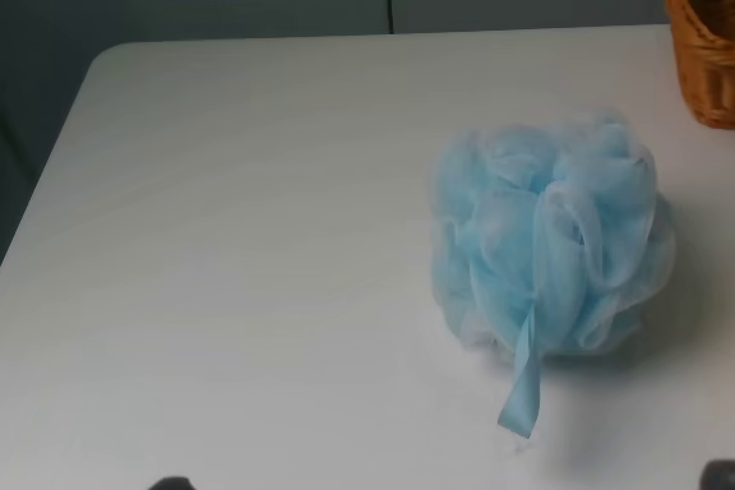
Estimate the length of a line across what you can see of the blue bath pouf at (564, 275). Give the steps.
True size ≈ 12.6 cm
Endpoints: (434, 293), (672, 261)
Size in pixels = √((672 - 434)² + (293 - 261)²) = 240 px
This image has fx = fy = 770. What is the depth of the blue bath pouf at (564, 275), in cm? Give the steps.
Depth = focal length × true size / size in pixels = 770 × 12.6 / 240 = 40.4 cm
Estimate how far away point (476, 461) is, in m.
0.415
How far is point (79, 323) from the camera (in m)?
0.480
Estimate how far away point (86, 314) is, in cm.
48.4
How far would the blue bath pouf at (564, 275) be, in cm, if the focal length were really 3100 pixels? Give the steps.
Depth = focal length × true size / size in pixels = 3100 × 12.6 / 240 = 162.8 cm
